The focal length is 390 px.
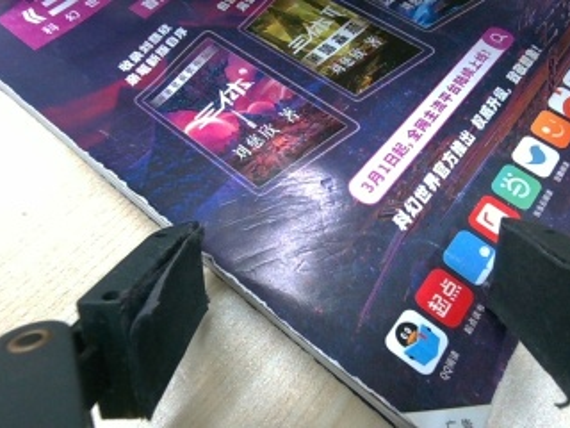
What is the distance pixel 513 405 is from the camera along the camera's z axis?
91 millimetres

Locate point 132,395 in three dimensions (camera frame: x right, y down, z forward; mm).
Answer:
(-24, 29, 64)

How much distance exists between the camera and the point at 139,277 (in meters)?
0.067

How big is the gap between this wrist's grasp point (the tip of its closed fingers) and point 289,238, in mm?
19

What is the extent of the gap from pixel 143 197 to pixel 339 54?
0.085 meters

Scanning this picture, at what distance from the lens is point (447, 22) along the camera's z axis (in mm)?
148

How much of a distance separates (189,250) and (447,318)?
64 millimetres

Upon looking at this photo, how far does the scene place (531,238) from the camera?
0.072 metres

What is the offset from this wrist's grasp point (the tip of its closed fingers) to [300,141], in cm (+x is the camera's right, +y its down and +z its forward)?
(-1.4, -3.0, 0.9)

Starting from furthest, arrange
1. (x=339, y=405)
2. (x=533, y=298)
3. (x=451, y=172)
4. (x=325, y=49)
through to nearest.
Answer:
(x=325, y=49) → (x=451, y=172) → (x=339, y=405) → (x=533, y=298)

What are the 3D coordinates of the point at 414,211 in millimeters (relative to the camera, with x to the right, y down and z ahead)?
(37, -1, 109)

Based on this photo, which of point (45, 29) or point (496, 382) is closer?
point (496, 382)

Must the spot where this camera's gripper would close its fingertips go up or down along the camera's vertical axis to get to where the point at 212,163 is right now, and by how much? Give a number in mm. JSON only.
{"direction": "up", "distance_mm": 23}

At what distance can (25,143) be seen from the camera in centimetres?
13.2

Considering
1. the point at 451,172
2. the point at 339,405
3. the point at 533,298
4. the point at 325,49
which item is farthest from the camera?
the point at 325,49

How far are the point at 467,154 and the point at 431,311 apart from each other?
0.053 meters

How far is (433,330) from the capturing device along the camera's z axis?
0.092 metres

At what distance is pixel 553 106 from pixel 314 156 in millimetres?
87

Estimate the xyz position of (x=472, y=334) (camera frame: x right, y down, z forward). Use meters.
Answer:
(0.046, 0.030, 0.092)

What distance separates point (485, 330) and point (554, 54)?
11.5cm

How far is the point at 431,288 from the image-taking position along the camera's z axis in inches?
3.84

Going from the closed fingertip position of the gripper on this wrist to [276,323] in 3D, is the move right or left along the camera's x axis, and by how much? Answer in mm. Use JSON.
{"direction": "left", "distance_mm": 21}

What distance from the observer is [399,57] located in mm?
139

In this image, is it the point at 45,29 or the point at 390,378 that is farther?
the point at 45,29

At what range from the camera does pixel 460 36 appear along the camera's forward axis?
14.4cm

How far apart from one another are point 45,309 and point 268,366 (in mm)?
61

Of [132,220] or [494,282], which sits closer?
[494,282]
